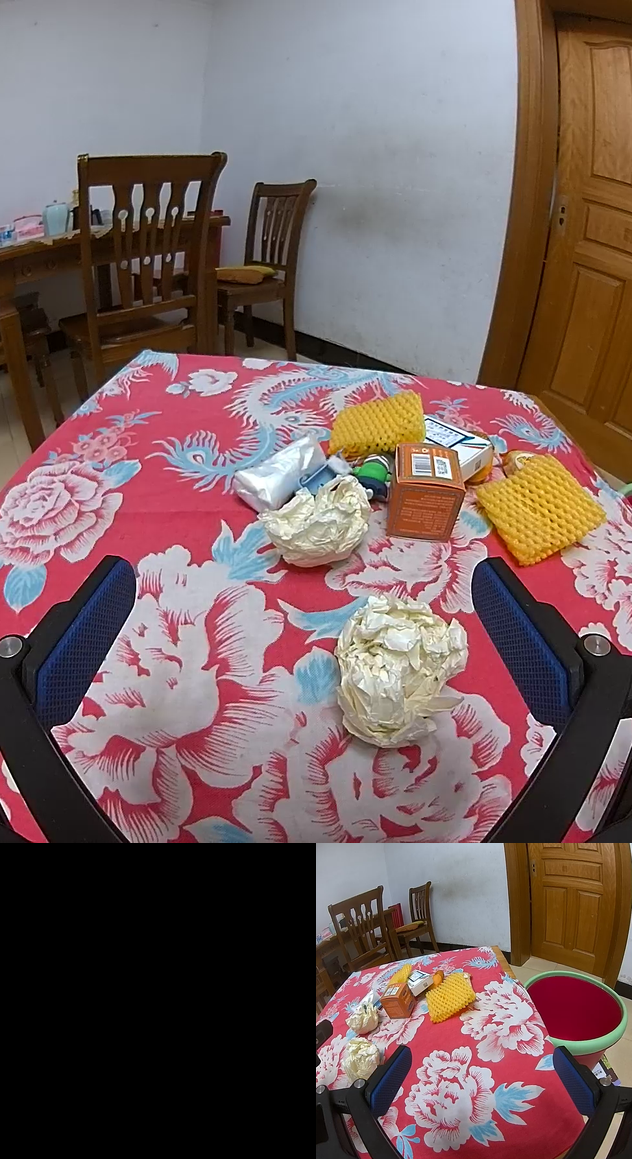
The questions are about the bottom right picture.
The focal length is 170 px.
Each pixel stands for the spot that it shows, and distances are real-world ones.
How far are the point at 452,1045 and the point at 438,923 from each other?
75.99 inches

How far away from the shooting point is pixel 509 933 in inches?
55.34

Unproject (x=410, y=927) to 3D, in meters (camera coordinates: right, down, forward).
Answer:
(-0.703, -0.799, 1.617)

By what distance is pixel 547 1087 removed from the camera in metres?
0.16

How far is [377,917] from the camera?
3.166 ft

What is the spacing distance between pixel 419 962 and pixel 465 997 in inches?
11.81

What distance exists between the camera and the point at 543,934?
1.43 metres

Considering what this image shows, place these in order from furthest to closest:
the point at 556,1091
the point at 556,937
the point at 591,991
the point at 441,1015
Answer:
1. the point at 556,937
2. the point at 591,991
3. the point at 441,1015
4. the point at 556,1091

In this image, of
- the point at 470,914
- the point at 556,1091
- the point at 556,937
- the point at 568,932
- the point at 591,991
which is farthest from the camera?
the point at 470,914

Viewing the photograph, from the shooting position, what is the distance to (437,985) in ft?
1.10

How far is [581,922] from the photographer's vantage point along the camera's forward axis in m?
1.10

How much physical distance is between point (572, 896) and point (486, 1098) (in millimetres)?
1544

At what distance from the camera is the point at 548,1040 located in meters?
0.21

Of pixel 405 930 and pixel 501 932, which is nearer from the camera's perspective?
pixel 501 932

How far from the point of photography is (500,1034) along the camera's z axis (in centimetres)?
23.6

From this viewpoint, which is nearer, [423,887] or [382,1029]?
[382,1029]

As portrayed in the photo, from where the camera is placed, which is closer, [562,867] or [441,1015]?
[441,1015]

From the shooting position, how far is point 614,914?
840 mm

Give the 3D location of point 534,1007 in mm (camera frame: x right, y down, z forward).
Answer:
(102, 11, 270)

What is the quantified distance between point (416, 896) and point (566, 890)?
164.1 cm

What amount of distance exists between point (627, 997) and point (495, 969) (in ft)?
4.36

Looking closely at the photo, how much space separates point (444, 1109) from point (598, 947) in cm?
157.6

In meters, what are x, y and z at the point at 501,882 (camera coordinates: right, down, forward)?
(0.216, -0.991, 1.128)
